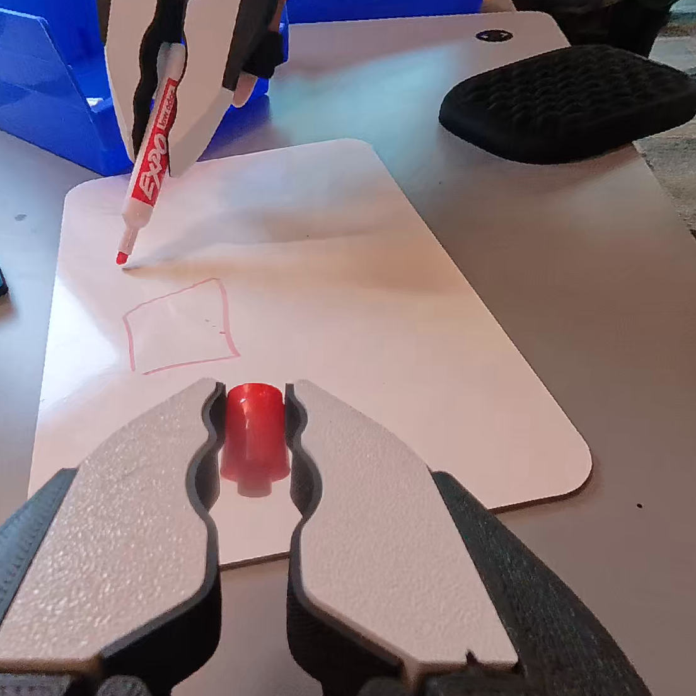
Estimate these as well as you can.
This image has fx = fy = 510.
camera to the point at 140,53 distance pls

Roughly 274 millimetres from the viewpoint.

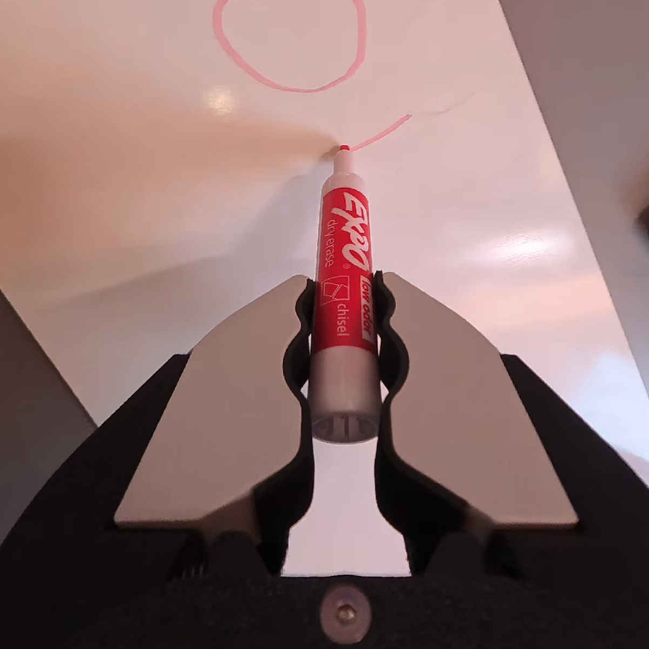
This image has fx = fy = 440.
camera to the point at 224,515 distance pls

Roughly 66 millimetres from the viewpoint.

